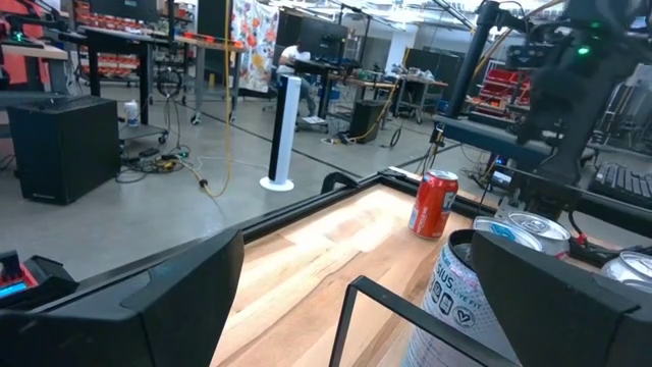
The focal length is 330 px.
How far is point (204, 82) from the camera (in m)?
3.98
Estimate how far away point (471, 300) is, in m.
0.16
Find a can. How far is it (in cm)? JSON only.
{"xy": [438, 188], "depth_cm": 58.4}
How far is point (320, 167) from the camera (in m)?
3.13
